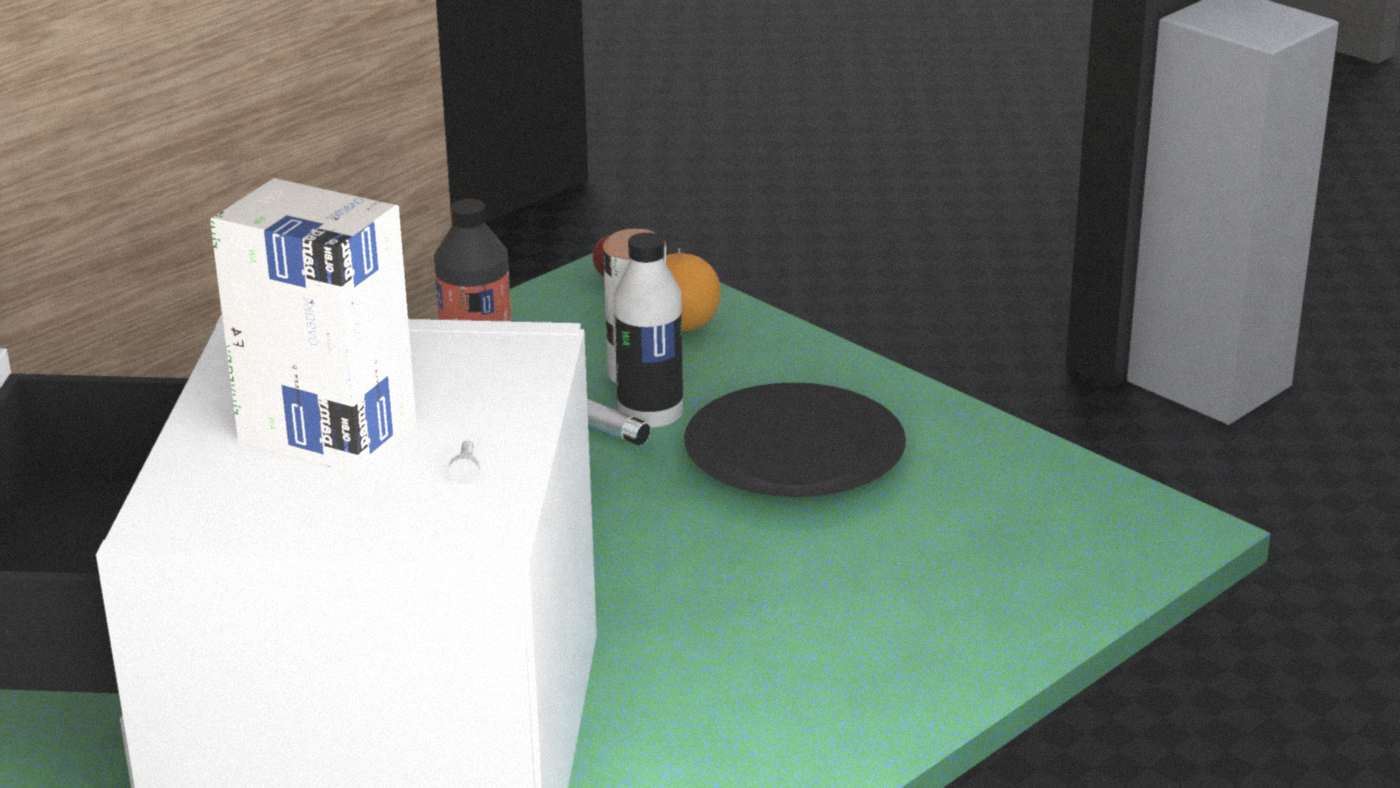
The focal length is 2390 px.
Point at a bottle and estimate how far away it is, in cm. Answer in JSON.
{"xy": [472, 268], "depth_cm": 205.1}
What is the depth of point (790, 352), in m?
2.14
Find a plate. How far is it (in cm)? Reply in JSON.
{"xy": [795, 439], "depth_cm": 199.8}
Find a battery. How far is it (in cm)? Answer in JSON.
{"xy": [617, 423], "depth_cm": 199.8}
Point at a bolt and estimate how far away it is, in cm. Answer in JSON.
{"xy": [464, 465], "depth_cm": 145.9}
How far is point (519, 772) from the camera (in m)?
1.46
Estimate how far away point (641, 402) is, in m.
2.01
